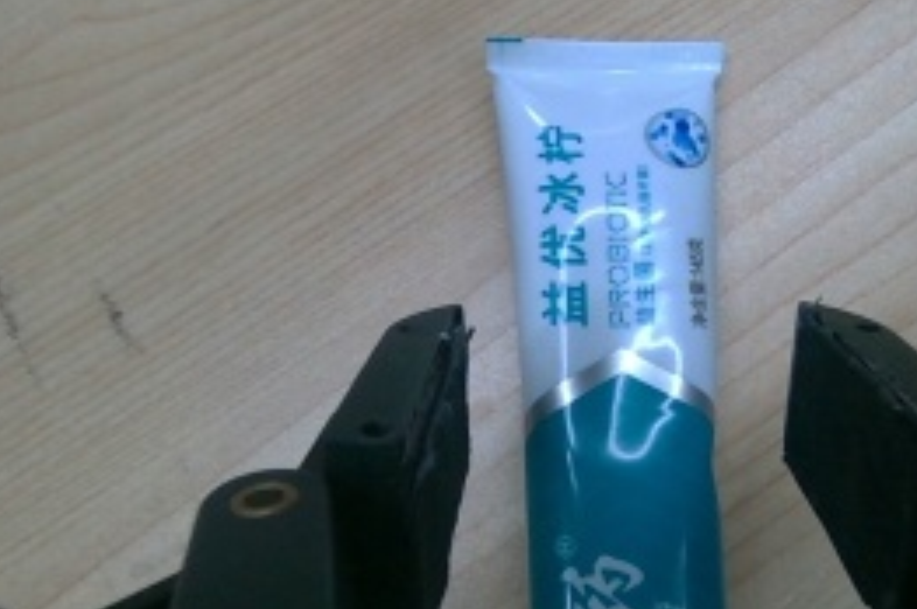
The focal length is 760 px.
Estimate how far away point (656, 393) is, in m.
0.129
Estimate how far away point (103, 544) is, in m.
0.154
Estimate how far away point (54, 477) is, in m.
0.156
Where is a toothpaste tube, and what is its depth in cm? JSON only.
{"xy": [603, 103], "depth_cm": 14.3}
